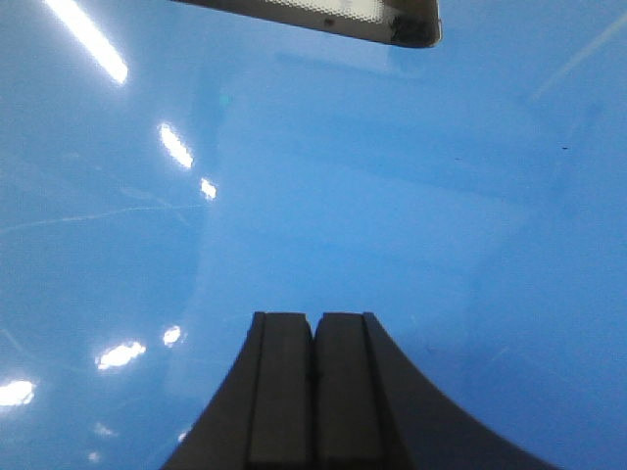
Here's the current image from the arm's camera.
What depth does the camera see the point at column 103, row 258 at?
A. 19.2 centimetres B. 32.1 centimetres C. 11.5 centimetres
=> A
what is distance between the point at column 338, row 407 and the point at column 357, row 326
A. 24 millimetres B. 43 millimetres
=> A
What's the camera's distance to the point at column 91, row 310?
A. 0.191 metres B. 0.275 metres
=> A
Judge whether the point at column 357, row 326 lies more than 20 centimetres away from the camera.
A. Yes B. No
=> B
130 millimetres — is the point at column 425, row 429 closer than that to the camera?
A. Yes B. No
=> A
